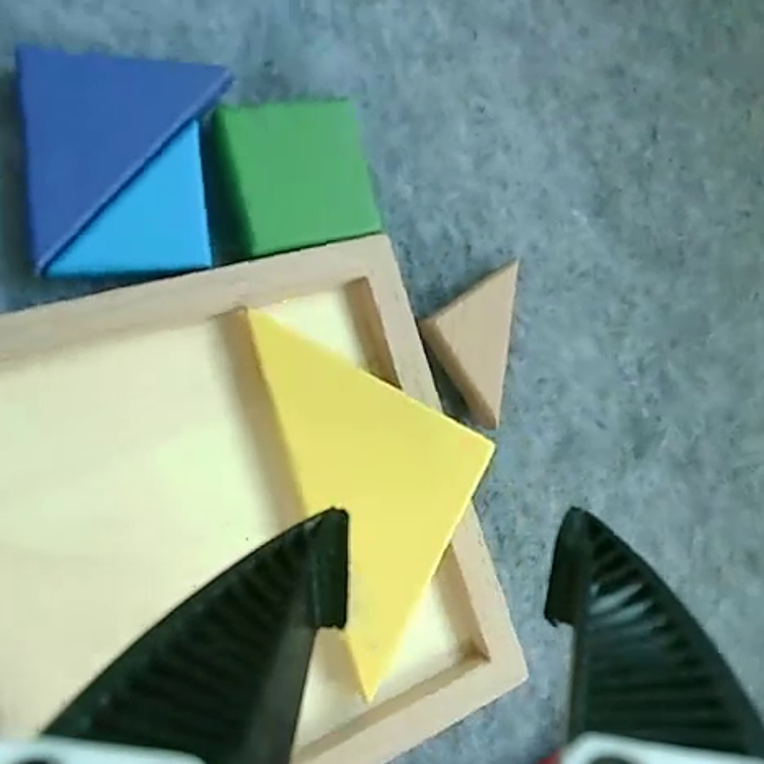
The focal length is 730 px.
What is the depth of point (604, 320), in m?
0.222
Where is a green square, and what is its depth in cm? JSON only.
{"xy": [294, 178], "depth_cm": 17.7}
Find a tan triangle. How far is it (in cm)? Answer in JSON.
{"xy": [480, 335], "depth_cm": 19.2}
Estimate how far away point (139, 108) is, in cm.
16.3
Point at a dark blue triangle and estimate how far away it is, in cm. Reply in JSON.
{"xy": [93, 115], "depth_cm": 15.9}
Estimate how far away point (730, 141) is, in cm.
25.3
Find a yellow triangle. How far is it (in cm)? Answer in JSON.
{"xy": [355, 449], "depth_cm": 16.7}
